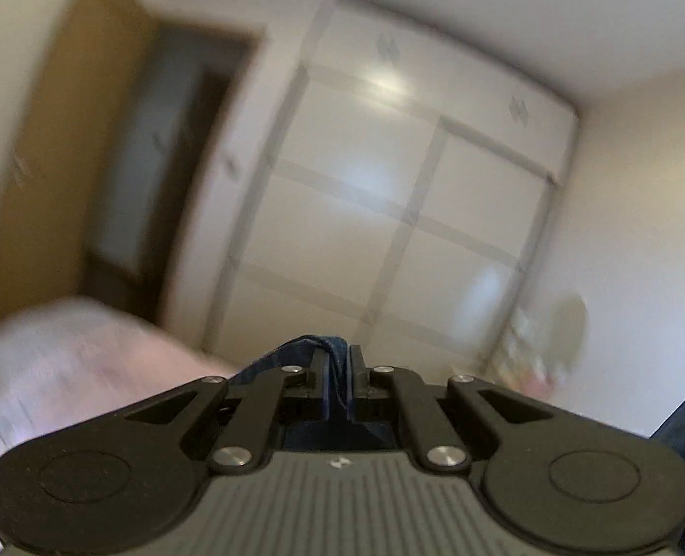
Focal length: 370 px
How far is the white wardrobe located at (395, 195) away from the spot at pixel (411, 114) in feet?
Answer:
~1.7ft
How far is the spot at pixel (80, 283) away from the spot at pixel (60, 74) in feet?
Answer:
~4.9ft
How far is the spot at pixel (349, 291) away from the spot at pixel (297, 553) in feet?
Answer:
~7.0ft
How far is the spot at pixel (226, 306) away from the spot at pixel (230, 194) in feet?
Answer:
~2.2ft
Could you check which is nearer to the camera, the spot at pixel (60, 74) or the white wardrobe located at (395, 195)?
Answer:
the spot at pixel (60, 74)
